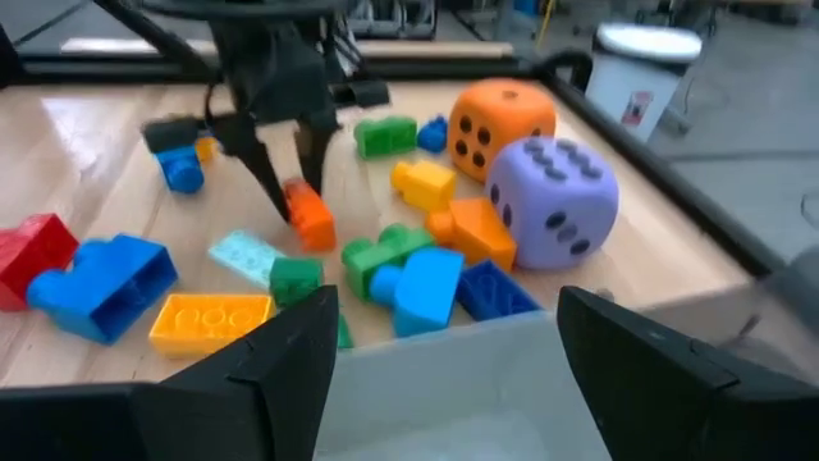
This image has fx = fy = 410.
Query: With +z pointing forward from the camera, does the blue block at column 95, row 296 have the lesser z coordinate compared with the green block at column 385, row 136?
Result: Yes
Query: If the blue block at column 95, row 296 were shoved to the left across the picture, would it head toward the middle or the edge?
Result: The edge
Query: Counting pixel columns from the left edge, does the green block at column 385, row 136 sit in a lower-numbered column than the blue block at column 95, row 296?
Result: No
